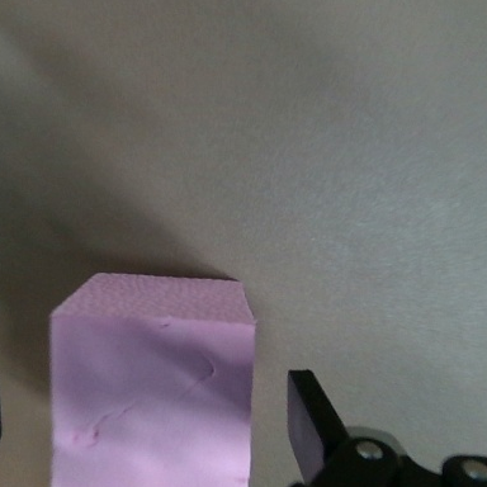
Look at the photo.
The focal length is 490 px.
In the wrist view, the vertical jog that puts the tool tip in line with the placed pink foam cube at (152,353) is 1.8 centimetres up.
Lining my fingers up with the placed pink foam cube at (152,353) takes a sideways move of 0.4 centimetres right.
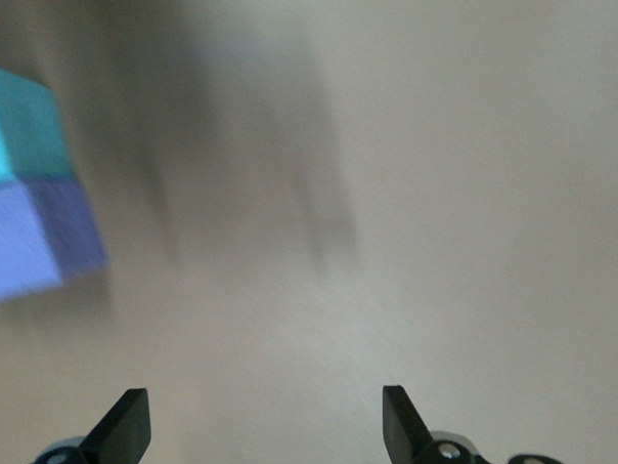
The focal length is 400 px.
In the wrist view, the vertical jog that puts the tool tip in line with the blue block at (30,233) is 6.2 centimetres up.
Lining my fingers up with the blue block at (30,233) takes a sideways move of 12.4 centimetres left.
